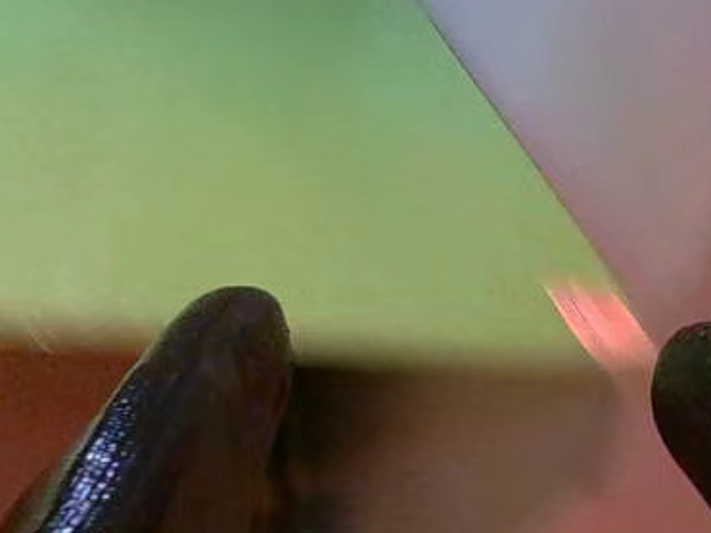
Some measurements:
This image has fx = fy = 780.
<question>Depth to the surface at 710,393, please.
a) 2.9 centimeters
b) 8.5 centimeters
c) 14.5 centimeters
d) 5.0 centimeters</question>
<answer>b</answer>
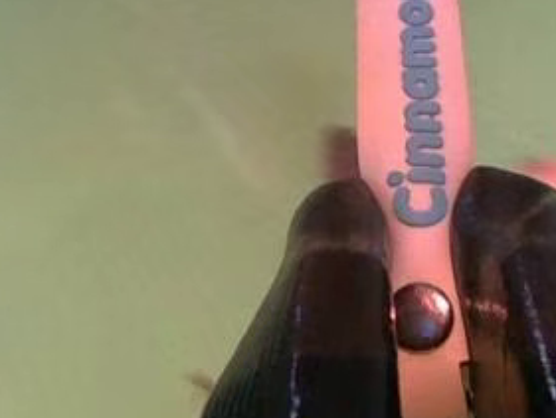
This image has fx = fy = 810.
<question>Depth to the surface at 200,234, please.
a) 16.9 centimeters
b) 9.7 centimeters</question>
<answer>a</answer>
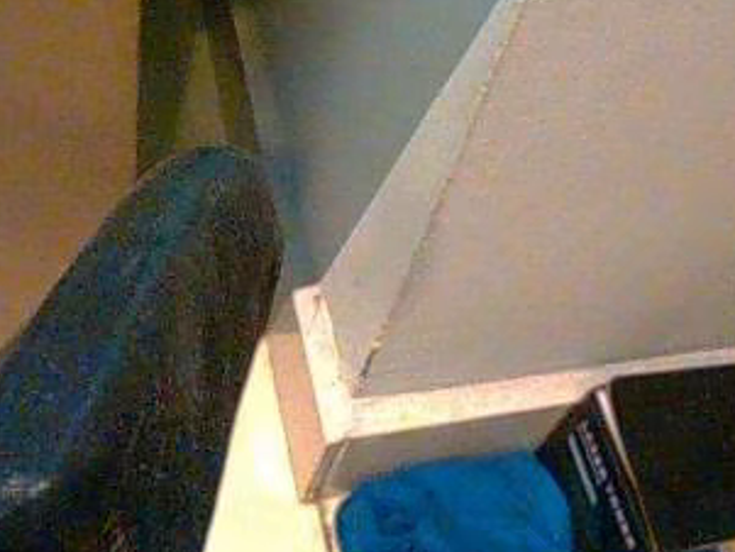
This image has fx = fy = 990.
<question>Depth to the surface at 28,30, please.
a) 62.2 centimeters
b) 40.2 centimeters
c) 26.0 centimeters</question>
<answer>b</answer>
